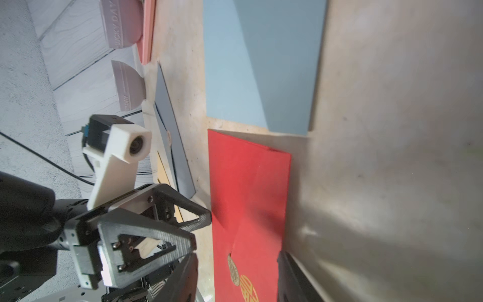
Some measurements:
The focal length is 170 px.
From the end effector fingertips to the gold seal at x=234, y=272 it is 7.5 centimetres.
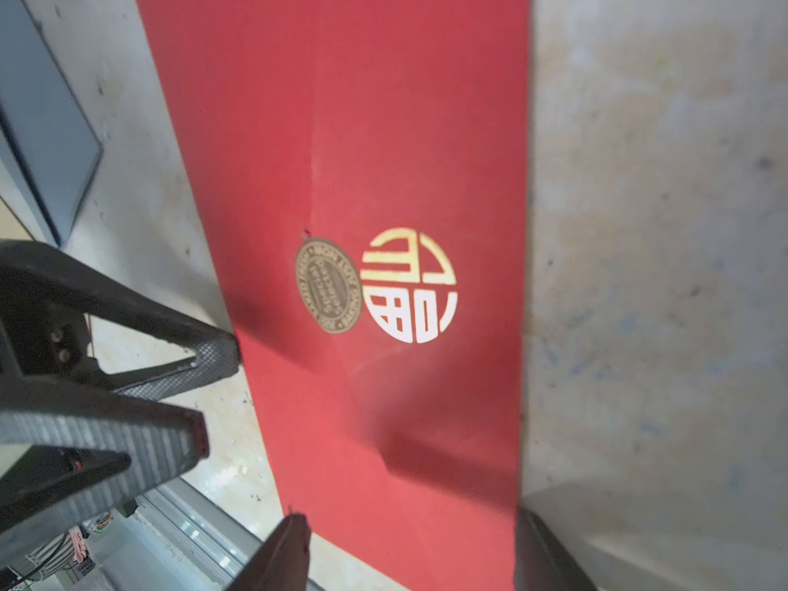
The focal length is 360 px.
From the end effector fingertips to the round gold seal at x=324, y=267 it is 6.7 centimetres.
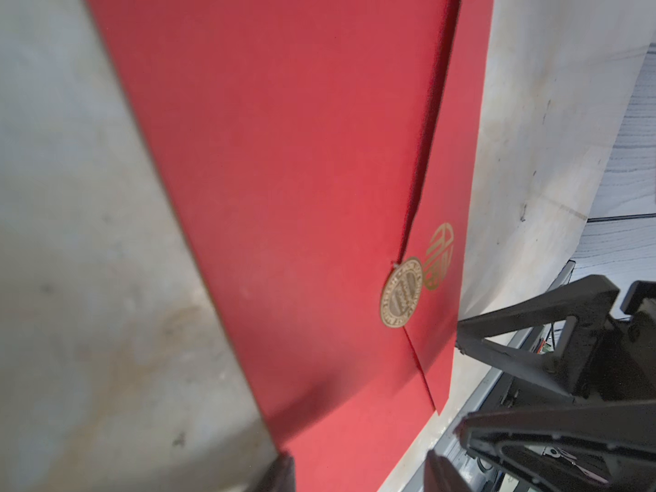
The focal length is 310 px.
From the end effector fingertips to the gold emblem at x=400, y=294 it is 5.4 centimetres.
